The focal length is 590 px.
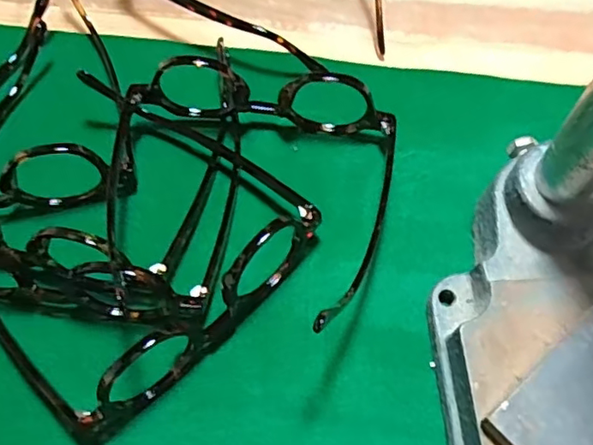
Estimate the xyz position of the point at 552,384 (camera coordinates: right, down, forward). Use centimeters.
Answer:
(9.5, 6.0, 22.0)

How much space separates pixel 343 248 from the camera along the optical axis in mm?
289

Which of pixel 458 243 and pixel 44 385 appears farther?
pixel 458 243

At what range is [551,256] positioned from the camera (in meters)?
0.258

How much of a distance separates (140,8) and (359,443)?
0.282 meters

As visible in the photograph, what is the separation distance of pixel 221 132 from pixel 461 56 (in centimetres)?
15.1

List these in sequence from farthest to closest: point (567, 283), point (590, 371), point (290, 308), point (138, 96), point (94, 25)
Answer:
point (94, 25)
point (138, 96)
point (290, 308)
point (567, 283)
point (590, 371)

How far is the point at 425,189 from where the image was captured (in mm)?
305

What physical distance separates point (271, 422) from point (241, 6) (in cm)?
24.7

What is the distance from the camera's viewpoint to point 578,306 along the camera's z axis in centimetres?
24.3

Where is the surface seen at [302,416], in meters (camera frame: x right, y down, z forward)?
(0.003, 0.083, 0.253)

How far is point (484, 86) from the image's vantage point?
0.337 m

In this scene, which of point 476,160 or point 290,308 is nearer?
point 290,308

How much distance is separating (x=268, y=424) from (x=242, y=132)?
15.2 cm

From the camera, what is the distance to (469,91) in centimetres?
33.5

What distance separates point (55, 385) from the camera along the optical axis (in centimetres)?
25.2

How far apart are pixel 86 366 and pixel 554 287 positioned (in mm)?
205

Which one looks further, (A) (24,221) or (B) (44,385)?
(A) (24,221)

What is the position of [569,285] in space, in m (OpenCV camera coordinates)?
(0.115, 0.027, 0.249)

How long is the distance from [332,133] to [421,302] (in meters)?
0.103

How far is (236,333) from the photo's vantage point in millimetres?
270

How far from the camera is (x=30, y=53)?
0.328 m

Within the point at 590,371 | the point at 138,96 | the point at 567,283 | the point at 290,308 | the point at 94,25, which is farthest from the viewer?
the point at 94,25
